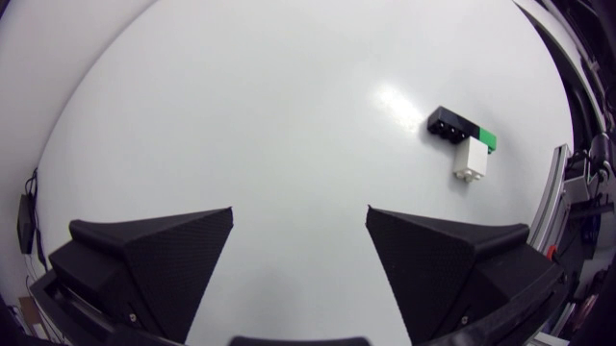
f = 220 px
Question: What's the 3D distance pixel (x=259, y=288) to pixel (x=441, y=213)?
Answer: Estimated: 218 mm.

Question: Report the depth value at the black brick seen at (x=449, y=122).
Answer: Estimated at 198 mm.

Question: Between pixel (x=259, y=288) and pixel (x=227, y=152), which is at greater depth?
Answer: I'd go with pixel (x=227, y=152).

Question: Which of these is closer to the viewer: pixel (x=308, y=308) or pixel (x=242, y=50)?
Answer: Pixel (x=308, y=308) is in front.

